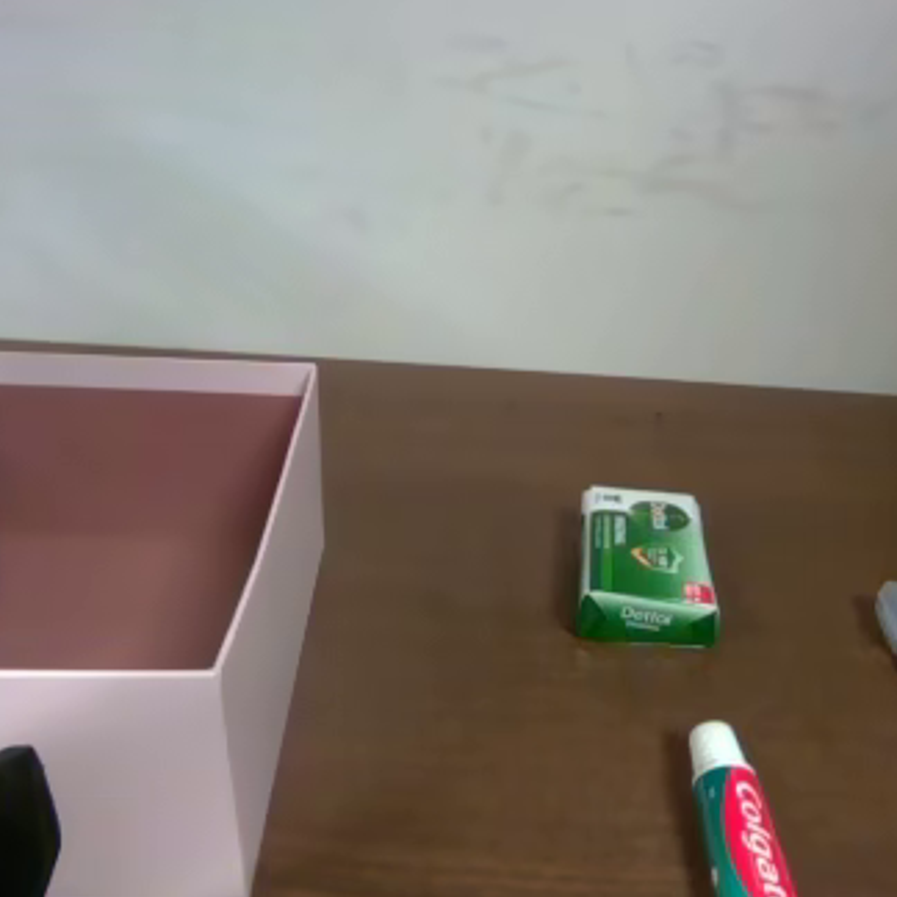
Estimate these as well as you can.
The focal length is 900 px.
Input: Is the green carton at (649, 604) on the gripper's right or left side?
Output: Right
Input: How distant is the toothpaste tube at (754, 887) from the gripper fingertips?
Output: 7.9 inches
Input: how far do the fingers have to go forward to get to the green carton at (649, 604)
Output: 9.4 inches
